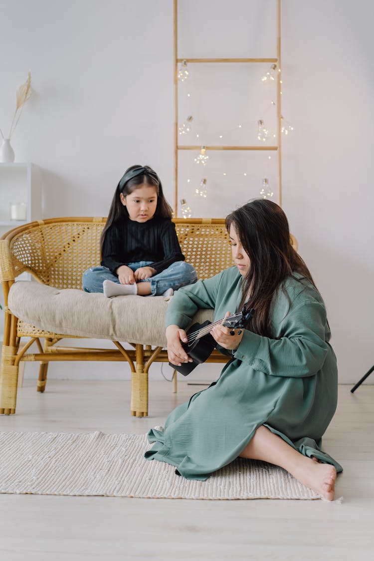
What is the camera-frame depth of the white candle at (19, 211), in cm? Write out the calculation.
Edge pixels: (18, 202), (18, 221)
Physical size across the line of sight ≈ 8.4 cm
Size in the image = 221 - 202 = 19 px
Focal length ≈ 580 px
Distance from the camera = focal length × physical size / size in the image = 580 × 8.4 / 19 = 256.4 cm
